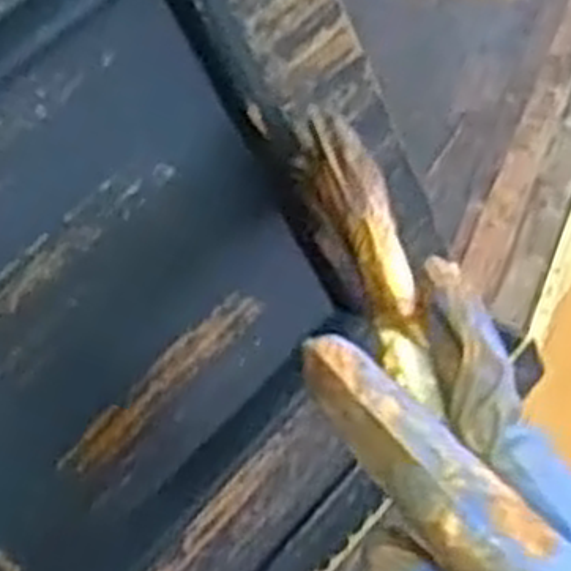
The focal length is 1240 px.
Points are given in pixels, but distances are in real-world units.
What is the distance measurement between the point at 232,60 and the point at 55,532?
12.2cm

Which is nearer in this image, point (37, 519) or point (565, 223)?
point (37, 519)

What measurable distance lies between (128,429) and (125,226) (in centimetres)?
5.5

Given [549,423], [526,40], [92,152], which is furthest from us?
[526,40]

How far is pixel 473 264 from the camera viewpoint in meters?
0.553

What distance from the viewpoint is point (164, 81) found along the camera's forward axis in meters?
0.295

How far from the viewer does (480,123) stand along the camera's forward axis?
22.83 inches

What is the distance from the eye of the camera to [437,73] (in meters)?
0.590

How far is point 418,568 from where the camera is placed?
237mm

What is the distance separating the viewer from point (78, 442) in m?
0.317

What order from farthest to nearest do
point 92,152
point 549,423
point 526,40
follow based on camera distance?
1. point 526,40
2. point 549,423
3. point 92,152

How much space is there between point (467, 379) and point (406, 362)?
0.020 metres

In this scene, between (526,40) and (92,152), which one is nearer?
(92,152)

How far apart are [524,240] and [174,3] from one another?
0.999 feet

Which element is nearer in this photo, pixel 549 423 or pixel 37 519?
pixel 37 519

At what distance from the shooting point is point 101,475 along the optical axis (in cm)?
32.4

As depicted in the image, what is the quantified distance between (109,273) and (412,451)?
0.104 m

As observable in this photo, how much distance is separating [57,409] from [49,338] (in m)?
0.019

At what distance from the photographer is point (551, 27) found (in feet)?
1.967

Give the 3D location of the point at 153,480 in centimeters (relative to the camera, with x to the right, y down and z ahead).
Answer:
(-3.4, 5.0, 33.4)

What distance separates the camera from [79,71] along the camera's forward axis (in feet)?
0.919

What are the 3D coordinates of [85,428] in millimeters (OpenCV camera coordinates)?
(-49, 35, 317)

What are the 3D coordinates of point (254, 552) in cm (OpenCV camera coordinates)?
(-0.8, 7.6, 36.8)
